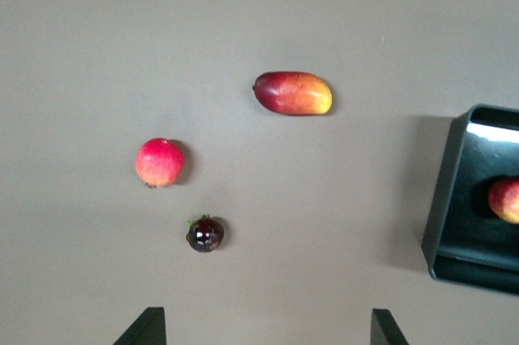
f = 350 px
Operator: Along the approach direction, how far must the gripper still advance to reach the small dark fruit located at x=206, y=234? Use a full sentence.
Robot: The forward offset of the small dark fruit located at x=206, y=234 from the gripper's fingertips along the approach axis is 418 millimeters.
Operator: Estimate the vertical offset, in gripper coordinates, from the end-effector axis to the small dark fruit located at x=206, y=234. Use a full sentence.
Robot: In the end effector's frame, the vertical correction needed to align with the small dark fruit located at x=206, y=234 is 40 millimeters down.
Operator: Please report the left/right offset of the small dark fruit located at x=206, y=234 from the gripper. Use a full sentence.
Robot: For the fingers to line up with the small dark fruit located at x=206, y=234, the hand should shift 130 millimeters to the left.
